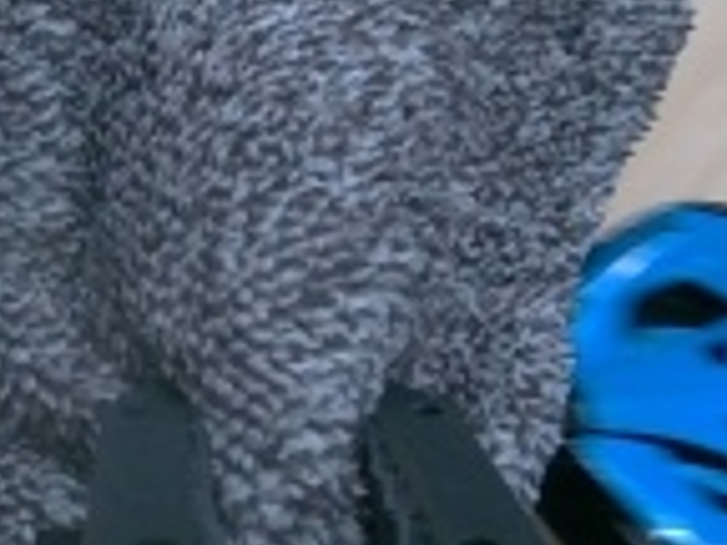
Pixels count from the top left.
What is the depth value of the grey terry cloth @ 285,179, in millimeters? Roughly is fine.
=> 107 mm.
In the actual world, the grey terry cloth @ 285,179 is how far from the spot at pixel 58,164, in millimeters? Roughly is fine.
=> 25 mm.
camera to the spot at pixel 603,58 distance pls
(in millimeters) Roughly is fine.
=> 137 mm.
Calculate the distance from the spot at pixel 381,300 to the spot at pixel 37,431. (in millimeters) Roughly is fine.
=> 37 mm.
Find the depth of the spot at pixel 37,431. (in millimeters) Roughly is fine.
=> 107 mm.
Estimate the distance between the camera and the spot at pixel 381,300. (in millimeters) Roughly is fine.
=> 105 mm.
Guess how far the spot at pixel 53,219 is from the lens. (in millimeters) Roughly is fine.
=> 112 mm.
